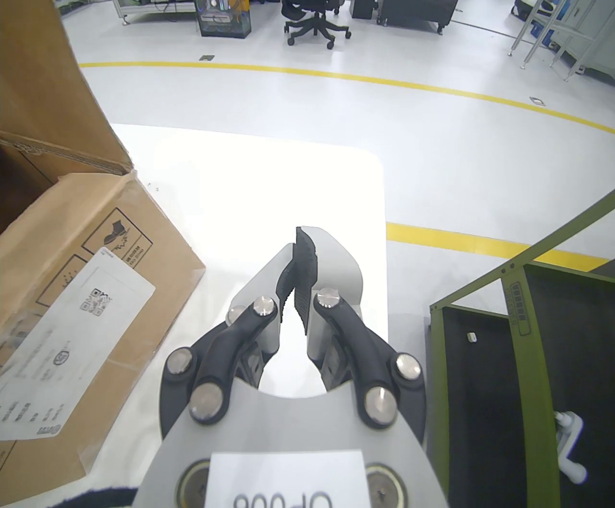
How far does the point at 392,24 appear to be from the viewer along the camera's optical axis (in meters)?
2.372

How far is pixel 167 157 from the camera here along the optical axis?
402mm

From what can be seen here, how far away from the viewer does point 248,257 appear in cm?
30.9

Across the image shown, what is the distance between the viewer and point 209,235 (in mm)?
325

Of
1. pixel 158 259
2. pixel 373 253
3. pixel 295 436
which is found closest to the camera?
pixel 295 436

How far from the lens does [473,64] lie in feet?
6.398

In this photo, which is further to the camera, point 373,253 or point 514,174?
point 514,174

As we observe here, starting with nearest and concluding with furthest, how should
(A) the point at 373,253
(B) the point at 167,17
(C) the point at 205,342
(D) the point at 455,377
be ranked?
(C) the point at 205,342
(A) the point at 373,253
(D) the point at 455,377
(B) the point at 167,17

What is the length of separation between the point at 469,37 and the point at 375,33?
1148 mm

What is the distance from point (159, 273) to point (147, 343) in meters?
0.079

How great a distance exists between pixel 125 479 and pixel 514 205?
5.456ft

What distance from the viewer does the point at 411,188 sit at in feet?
3.885

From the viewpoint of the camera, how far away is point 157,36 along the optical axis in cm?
216.0

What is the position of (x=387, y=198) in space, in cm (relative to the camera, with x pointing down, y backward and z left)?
(-24.2, -115.0, -44.7)

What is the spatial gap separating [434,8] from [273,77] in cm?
198.6

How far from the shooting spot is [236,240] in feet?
1.054

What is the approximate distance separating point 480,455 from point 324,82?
217.5 cm

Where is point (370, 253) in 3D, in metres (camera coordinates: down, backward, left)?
(0.008, -0.308, -0.096)

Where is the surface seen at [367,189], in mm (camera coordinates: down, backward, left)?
(-92, -363, -109)

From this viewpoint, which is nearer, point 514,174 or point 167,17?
point 514,174

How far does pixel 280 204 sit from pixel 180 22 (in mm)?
3375

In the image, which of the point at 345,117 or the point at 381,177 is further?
the point at 345,117

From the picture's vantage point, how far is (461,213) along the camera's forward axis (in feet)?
3.630
